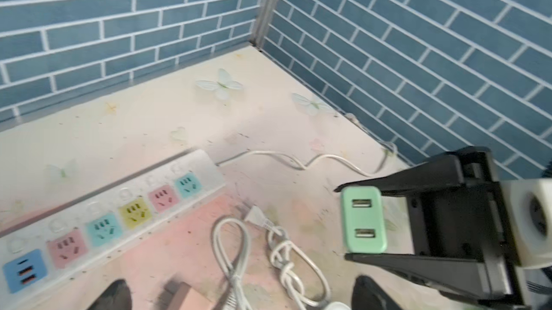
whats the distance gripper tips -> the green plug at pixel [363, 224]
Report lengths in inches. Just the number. 5.3
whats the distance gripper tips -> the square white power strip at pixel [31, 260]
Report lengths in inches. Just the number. 13.2
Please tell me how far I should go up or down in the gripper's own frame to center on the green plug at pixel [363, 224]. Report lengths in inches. down by 2.5
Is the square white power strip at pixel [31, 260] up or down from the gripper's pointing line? down
